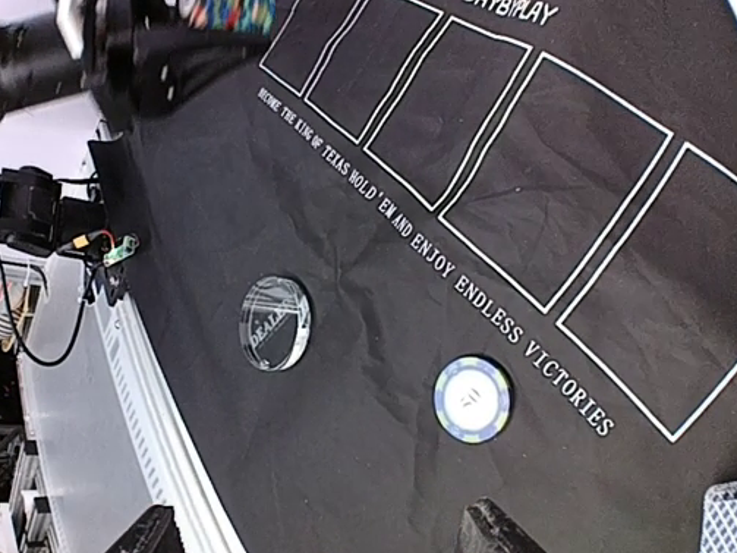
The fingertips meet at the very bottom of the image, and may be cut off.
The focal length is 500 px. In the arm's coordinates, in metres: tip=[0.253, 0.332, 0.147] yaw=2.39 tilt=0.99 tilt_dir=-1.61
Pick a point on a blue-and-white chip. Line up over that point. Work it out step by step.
Blue-and-white chip: at (475, 386)
Where the gripper would land: (549, 446)
Error right in the image ≈ -0.034 m
Error up in the image ≈ 0.029 m
Image right, in the arm's axes = (cos(yaw), sin(yaw)) = (cos(2.39), sin(2.39)) = (-0.731, 0.683)
Image up, in the arm's axes = (-sin(yaw), cos(yaw)) = (-0.683, -0.731)
Move = error right · image right + error up · image up = -0.034 · (-0.731, 0.683) + 0.029 · (-0.683, -0.731) = (0.005, -0.044) m
Goal = tip + move = (0.253, 0.332) + (0.005, -0.044) = (0.258, 0.288) m
Length of the move = √(0.005² + (-0.044)²) = 0.044 m
Lined up before the move (within 0.02 m)? 0.044 ≥ 0.02, so no
